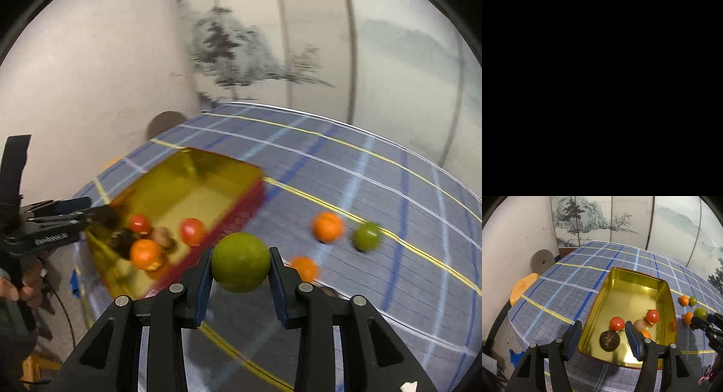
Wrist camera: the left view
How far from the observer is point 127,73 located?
1048mm

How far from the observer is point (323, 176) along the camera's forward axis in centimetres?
29.0

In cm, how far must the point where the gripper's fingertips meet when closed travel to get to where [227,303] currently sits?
8.0

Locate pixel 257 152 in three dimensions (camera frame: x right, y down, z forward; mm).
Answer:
(38, -106, 367)

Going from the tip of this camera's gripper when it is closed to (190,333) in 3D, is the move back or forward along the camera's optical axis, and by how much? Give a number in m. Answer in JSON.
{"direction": "forward", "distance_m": 0.022}

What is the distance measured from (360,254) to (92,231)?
381 mm

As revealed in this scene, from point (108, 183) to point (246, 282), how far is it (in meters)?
0.453

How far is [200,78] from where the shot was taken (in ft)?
4.628

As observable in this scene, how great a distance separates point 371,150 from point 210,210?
37.2 cm

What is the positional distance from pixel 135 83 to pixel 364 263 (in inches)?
71.36

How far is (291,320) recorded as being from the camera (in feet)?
0.205

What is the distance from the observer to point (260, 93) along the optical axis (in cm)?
114.4

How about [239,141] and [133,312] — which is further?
[239,141]

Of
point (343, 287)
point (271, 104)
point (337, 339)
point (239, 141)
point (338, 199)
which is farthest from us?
point (271, 104)

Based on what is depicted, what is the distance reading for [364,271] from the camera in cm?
16.7

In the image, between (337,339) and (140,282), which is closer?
(337,339)

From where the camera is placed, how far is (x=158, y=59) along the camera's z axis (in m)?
1.170

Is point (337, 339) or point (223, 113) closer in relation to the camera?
point (337, 339)

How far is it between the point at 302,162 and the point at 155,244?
0.278 m

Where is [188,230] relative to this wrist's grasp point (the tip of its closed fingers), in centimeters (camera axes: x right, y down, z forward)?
(-6.2, -0.6, 8.4)

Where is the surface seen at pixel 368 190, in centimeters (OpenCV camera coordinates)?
(21.4, -2.4, 25.2)

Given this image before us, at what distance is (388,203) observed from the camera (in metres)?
0.226

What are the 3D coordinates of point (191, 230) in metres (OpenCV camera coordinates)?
(-0.057, 0.030, 0.213)

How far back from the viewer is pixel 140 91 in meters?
1.223

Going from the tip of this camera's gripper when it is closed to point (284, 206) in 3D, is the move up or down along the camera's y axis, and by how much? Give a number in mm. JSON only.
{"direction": "up", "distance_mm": 33}

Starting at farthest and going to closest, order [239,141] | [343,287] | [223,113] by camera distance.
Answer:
[223,113] → [239,141] → [343,287]

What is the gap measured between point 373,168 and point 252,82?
116.5 centimetres
